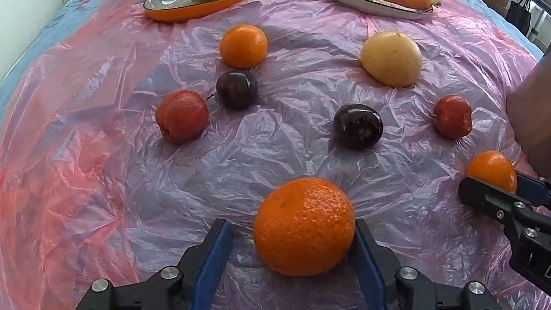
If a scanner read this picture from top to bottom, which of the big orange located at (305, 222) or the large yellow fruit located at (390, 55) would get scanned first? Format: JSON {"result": "the large yellow fruit"}
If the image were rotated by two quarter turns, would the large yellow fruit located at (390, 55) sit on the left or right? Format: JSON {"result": "left"}
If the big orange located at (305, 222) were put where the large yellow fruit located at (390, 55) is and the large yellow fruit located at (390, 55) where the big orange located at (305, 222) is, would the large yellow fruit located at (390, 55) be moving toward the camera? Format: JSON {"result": "yes"}
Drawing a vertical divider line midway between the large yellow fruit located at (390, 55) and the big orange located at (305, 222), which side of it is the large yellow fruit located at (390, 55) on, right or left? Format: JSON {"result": "right"}
